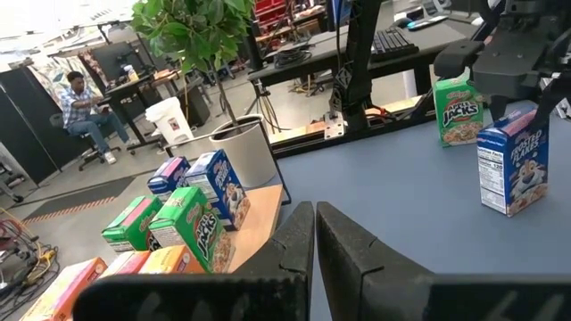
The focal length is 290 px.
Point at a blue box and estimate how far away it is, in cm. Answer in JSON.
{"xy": [512, 146], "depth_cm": 33.7}
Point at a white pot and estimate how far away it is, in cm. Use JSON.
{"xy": [244, 146], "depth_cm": 60.5}
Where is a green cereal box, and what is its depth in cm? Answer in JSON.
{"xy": [185, 224], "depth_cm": 34.6}
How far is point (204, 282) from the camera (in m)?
0.04
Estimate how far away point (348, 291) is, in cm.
6.6
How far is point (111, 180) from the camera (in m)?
3.53
